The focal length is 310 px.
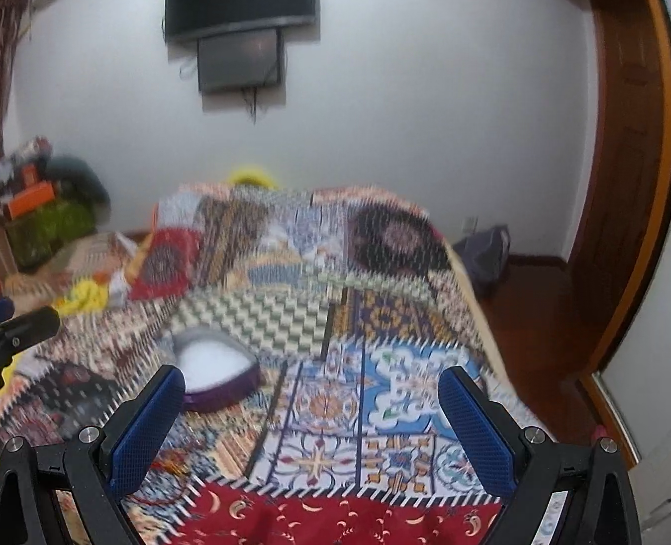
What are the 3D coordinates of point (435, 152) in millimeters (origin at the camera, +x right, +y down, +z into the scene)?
(517, -611, 1429)

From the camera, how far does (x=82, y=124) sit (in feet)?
3.806

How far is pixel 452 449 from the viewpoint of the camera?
8.86 inches

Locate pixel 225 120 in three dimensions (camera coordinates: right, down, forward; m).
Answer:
(-0.518, -0.748, 1.299)

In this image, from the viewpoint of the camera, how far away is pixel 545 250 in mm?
1737

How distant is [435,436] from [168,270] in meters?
0.631

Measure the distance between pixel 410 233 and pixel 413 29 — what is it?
1150 millimetres

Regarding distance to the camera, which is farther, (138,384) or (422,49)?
(422,49)

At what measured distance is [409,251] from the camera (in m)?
0.706

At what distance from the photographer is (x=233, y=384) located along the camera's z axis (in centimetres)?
26.2

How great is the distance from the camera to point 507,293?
153.1 cm

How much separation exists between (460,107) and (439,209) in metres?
0.569

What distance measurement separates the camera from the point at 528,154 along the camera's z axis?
1.413 meters

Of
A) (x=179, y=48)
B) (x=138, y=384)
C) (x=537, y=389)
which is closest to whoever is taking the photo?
(x=138, y=384)

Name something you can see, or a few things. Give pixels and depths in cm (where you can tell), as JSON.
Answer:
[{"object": "wooden door", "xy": [626, 205]}, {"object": "wood floor", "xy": [527, 315], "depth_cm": 137.8}]

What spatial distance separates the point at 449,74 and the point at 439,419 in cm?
154.8

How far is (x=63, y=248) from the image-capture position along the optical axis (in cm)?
92.5

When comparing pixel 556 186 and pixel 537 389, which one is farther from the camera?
pixel 556 186
